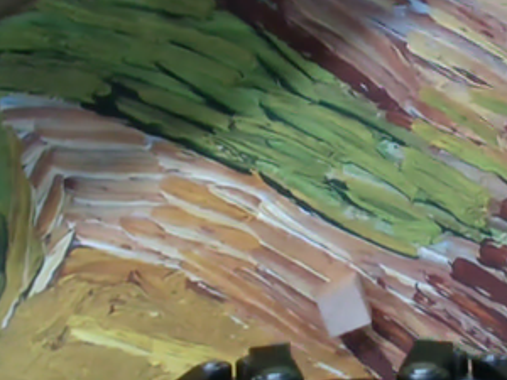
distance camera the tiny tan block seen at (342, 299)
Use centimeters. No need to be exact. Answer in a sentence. In camera coordinates, the tiny tan block seen at (342, 299) has a depth of 33 cm.
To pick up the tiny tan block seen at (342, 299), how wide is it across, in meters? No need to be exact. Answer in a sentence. Edge to edge, the tiny tan block seen at (342, 299) spans 0.02 m.
